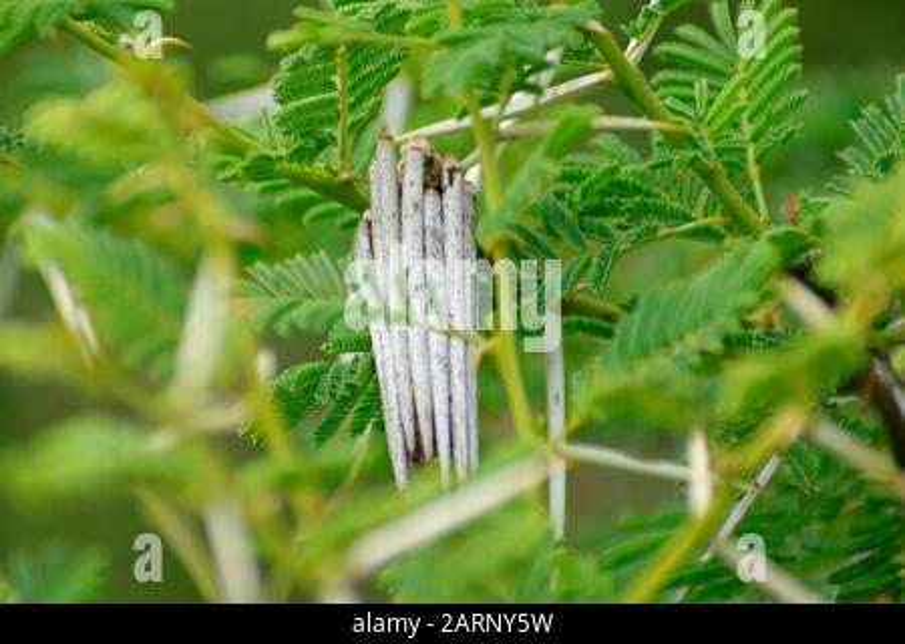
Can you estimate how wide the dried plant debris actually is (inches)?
0.5 inches
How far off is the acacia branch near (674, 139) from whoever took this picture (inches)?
14.2 inches
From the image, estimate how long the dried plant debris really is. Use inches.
1.7 inches
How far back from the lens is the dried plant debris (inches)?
12.7 inches
